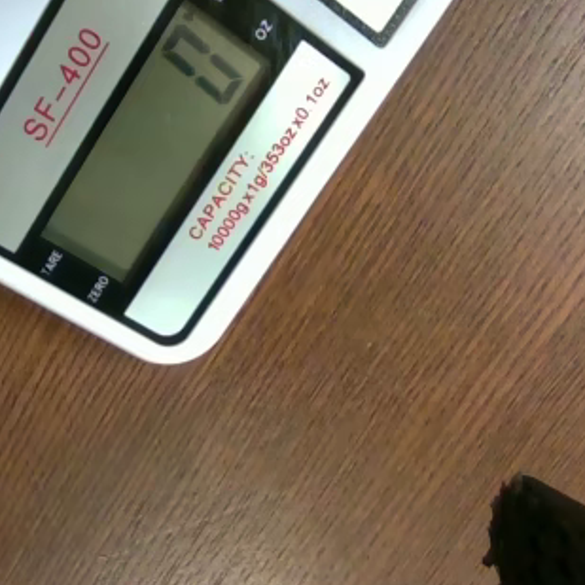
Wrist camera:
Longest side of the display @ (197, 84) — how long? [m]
Roughly 0.051 m.
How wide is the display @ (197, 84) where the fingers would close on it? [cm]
Roughly 2.0 cm.
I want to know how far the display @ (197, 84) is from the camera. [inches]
Roughly 4.6 in.
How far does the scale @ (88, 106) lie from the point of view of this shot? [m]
Roughly 0.115 m.
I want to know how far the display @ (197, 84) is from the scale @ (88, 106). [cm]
Roughly 2.1 cm.
